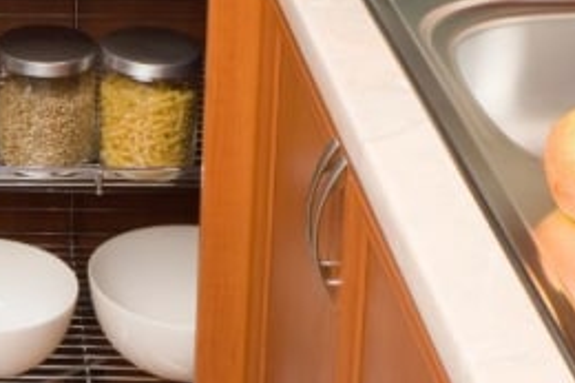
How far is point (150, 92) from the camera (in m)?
2.479
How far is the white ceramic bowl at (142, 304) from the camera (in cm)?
254.1
